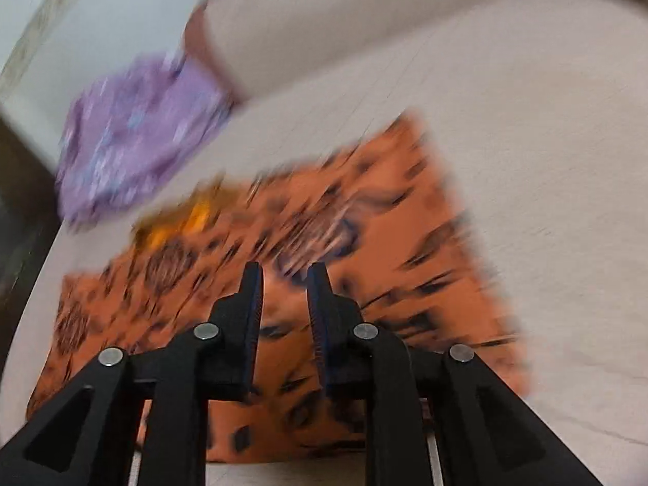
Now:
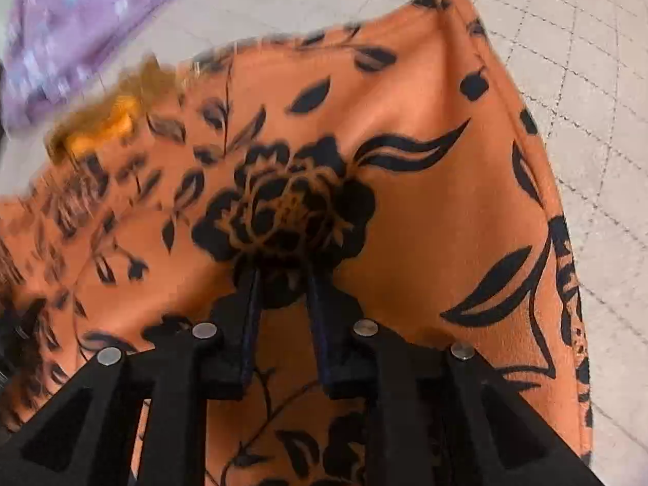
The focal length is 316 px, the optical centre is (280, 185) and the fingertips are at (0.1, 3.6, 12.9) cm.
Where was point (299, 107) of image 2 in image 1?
[321, 201]
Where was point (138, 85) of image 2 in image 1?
[213, 192]
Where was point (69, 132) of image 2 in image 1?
[152, 223]
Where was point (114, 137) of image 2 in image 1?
[192, 228]
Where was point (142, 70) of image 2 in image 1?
[216, 182]
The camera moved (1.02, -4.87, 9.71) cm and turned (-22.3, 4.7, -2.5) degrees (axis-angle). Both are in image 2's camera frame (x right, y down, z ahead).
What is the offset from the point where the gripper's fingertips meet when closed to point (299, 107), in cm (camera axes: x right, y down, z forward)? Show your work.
Same point in image 1: (321, 201)
Lens distortion: too large to triangulate
Depth by eye ≈ 14.1 cm
Right of the camera = (x − centre x) × depth ÷ focal length = (299 − 280) × 14.1 ÷ 316 = 0.8 cm
Down from the camera = (y − centre y) × depth ÷ focal length = (107 − 185) × 14.1 ÷ 316 = -3.5 cm
Offset = (right, down, depth) − fingertips = (0.8, -3.5, 14.1) − (0.1, 3.6, 12.9) = (0.7, -7.1, 1.2) cm
Would the fingertips close on that exact spot? no
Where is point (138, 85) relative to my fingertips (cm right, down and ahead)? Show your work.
Same point in image 1: (213, 192)
Lens distortion: too large to triangulate
Depth by eye ≈ 23.3 cm
Right of the camera ≈ -11.8 cm
Down from the camera ≈ -8.3 cm
Offset = (right, down, depth) − fingertips = (-11.8, -8.3, 23.3) − (0.1, 3.6, 12.9) = (-11.9, -11.9, 10.4) cm
Would the fingertips close on that exact spot? no
